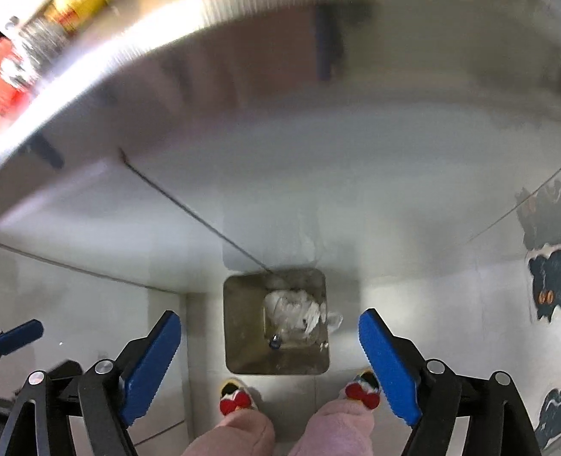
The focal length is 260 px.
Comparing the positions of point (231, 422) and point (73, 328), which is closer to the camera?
point (73, 328)

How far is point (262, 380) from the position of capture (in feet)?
2.409

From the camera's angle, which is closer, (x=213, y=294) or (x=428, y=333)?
(x=428, y=333)

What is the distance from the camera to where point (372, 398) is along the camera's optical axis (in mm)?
601

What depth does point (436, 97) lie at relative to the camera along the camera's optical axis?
4.09 inches

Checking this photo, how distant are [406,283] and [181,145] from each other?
2.559 ft

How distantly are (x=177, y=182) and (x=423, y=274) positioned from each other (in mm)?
787

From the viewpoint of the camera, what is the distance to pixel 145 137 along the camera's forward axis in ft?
0.417

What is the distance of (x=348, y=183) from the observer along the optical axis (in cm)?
19.2

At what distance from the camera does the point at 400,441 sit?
57.3 cm

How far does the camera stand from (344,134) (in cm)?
13.8

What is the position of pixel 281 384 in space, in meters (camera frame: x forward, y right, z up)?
(0.721, 0.007, -0.487)

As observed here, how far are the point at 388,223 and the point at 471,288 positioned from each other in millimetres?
683

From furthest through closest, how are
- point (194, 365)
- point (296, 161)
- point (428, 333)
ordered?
point (194, 365), point (428, 333), point (296, 161)

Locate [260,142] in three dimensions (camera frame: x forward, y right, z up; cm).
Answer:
(14.4, -1.1, 4.8)

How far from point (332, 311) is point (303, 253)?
446 millimetres

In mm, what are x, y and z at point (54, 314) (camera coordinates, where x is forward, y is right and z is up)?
(340, -425, -155)

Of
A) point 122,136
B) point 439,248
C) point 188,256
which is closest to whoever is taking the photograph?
point 122,136

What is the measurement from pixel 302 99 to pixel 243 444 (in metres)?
0.625

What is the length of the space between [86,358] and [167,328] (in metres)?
0.514

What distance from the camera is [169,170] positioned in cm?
16.0

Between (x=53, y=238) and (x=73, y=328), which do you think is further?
(x=73, y=328)

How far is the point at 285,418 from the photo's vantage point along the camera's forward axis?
0.679 metres
